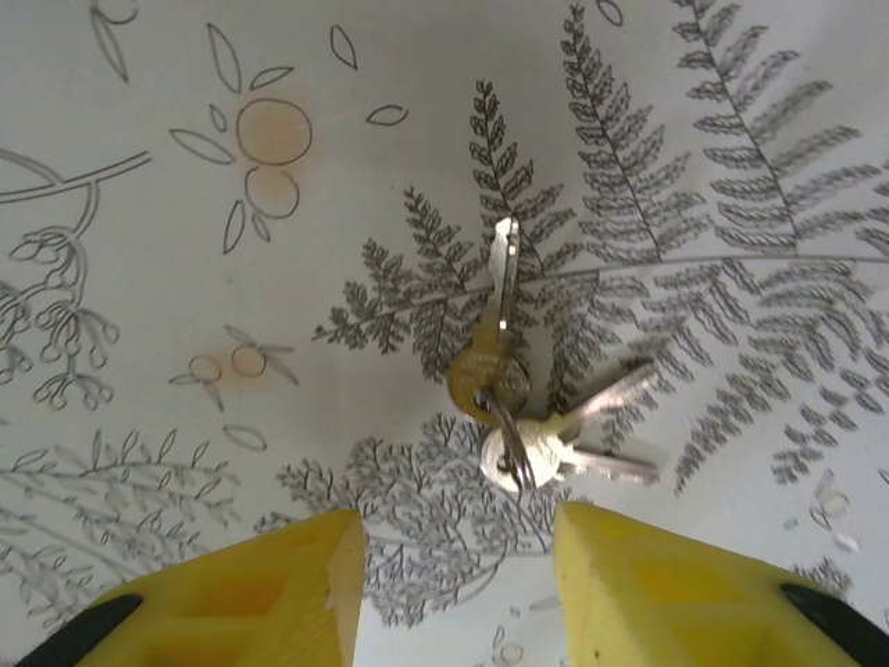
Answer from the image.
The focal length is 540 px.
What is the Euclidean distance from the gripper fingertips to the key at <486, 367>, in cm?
Close to 3.1 cm.
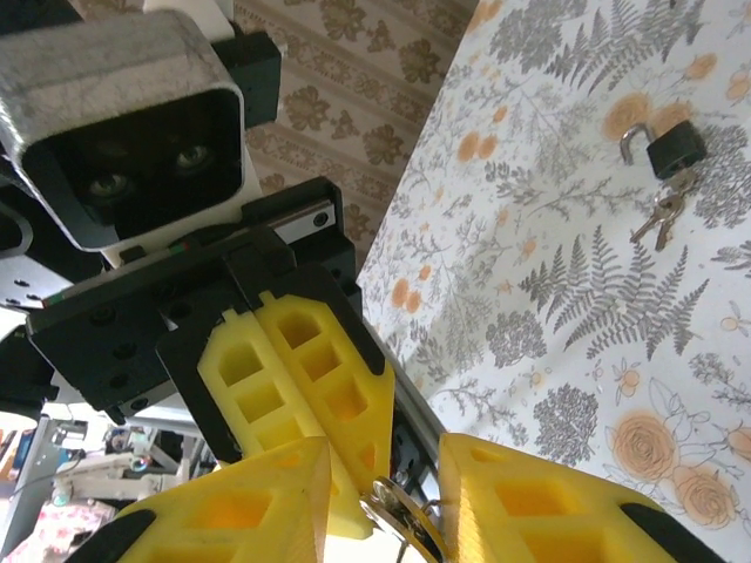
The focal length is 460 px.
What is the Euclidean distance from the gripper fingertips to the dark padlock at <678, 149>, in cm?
Close to 31.9 cm.
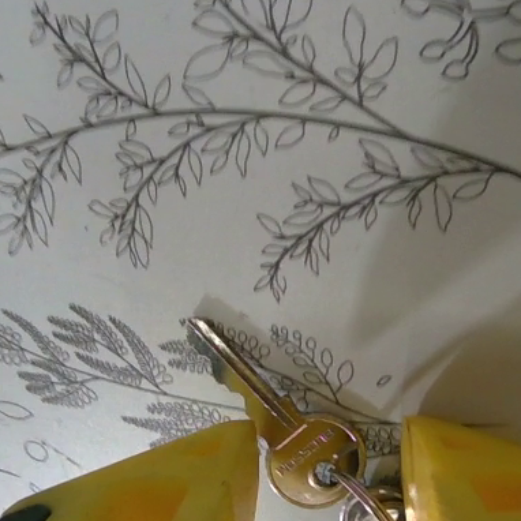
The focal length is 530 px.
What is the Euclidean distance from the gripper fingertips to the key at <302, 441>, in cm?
Close to 0.6 cm.
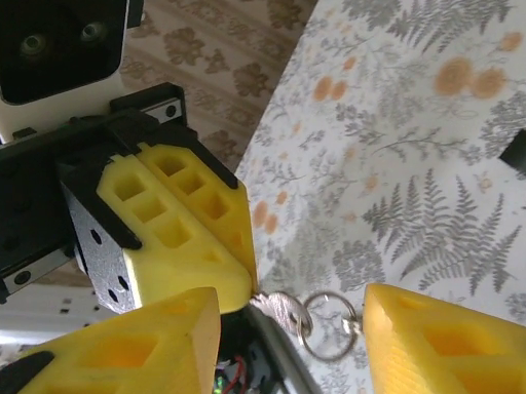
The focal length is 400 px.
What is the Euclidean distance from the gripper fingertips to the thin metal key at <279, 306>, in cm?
Close to 3.3 cm.
